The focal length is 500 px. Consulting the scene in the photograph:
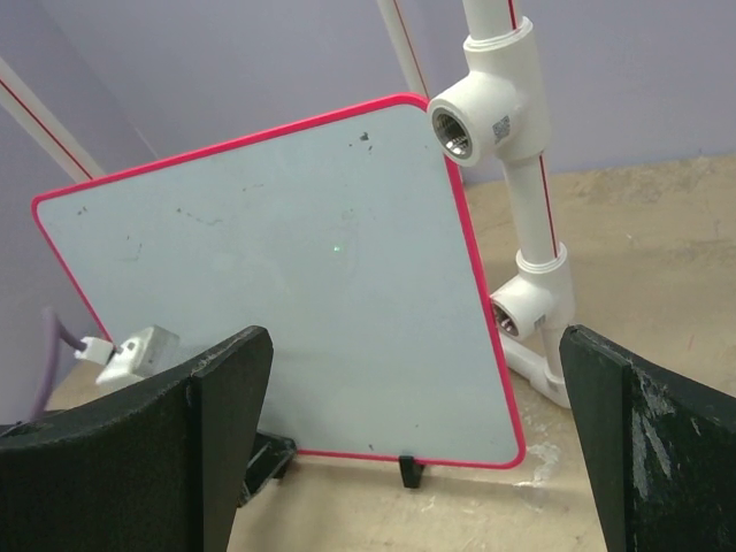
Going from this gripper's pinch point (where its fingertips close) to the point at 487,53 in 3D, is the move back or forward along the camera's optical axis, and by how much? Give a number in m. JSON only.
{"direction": "forward", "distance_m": 0.080}

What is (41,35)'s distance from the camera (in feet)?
2.799

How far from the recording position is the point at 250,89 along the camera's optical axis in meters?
0.804

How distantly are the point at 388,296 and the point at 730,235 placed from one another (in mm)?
388

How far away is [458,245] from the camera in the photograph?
315 mm

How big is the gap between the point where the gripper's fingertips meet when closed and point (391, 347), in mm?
238

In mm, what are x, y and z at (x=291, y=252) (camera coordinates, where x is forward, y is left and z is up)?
(385, 56, 18)

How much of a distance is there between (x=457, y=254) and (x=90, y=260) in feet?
1.258

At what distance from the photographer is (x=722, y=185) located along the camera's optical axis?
0.535 meters

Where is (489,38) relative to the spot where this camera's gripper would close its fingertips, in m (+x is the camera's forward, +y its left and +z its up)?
(0.078, -0.042, 0.138)

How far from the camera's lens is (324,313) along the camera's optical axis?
39.8cm

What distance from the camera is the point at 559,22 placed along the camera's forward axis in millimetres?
555

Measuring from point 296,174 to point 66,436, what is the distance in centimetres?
28.8

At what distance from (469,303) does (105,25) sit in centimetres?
80.6

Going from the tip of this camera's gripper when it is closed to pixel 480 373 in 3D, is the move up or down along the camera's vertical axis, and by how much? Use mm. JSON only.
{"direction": "down", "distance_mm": 43}

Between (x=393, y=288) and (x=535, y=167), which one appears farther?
(x=393, y=288)

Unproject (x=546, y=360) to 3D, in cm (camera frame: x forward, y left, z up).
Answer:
(39.4, -14.6, -6.9)

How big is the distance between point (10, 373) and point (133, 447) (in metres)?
0.875

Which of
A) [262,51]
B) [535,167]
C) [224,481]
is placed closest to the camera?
[224,481]

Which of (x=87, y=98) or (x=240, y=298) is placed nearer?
(x=240, y=298)

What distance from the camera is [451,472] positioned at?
43.6 centimetres

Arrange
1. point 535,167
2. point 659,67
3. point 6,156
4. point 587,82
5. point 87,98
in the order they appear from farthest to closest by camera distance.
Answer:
1. point 87,98
2. point 6,156
3. point 587,82
4. point 659,67
5. point 535,167

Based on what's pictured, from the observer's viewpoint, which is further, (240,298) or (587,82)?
(587,82)

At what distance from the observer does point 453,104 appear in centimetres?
23.1

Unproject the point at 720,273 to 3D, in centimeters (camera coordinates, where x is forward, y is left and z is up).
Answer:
(45.7, -34.9, 0.3)

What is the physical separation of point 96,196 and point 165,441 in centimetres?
43.8

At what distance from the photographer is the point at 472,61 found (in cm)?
23.6
